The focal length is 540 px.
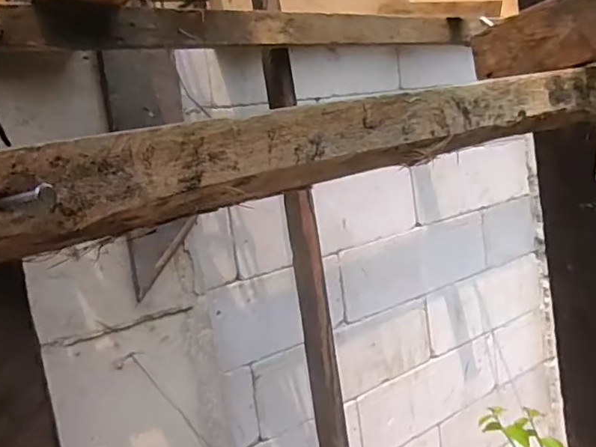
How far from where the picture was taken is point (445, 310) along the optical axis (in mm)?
1645

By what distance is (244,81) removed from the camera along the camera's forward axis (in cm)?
125.9

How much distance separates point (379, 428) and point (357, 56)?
0.997m

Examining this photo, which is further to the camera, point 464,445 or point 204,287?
point 464,445

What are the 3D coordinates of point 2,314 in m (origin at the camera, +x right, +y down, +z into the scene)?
(-0.153, 0.046, 0.278)

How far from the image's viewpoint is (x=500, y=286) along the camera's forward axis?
177.1 centimetres

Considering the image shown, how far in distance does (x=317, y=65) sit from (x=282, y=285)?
556 mm

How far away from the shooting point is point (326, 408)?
1189 mm

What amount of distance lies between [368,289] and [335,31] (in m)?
0.698

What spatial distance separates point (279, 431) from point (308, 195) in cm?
60.0

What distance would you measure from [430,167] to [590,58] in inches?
41.93

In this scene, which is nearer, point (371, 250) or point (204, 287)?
point (204, 287)

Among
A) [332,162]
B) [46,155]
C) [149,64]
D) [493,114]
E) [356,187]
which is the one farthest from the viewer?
[356,187]

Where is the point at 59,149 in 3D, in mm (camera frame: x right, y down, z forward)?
(-114, -36, 253)

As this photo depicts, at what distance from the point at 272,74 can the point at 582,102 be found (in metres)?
0.673

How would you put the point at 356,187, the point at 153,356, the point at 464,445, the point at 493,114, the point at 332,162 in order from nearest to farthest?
the point at 332,162, the point at 493,114, the point at 153,356, the point at 356,187, the point at 464,445

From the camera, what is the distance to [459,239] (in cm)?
167.2

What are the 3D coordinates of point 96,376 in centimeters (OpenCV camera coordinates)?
(-39.5, 29.8, 106.6)

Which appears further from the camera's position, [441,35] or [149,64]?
[441,35]

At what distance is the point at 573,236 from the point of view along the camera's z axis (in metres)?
0.666

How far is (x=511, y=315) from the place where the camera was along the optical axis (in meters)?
1.793

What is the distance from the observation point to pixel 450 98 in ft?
1.382

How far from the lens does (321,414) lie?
1.205 meters
